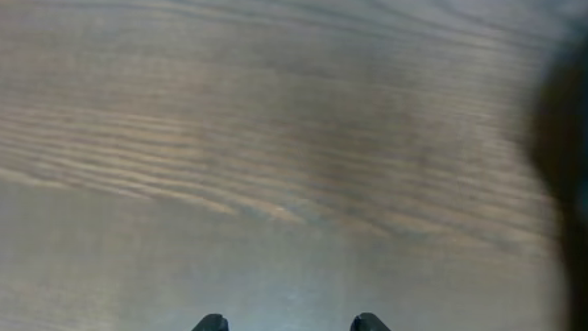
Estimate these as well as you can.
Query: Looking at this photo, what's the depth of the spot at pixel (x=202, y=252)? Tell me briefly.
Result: Somewhere near 0.371 m.
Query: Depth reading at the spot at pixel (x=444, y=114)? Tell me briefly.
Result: The depth is 0.400 m.
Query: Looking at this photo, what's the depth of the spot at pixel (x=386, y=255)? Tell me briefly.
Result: 0.364 m or so.
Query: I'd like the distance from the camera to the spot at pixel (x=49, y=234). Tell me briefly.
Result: Its depth is about 0.382 m.
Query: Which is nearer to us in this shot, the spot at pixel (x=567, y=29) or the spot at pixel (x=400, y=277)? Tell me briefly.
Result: It looks like the spot at pixel (x=400, y=277) is nearer.
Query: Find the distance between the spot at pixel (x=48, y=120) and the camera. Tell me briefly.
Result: Looks like 0.416 m.
